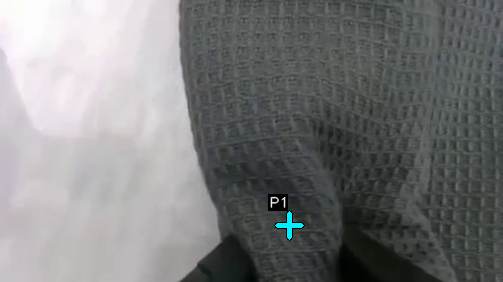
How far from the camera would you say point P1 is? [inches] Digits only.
3.4

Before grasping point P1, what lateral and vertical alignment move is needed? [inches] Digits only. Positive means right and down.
(-0.1, -0.5)

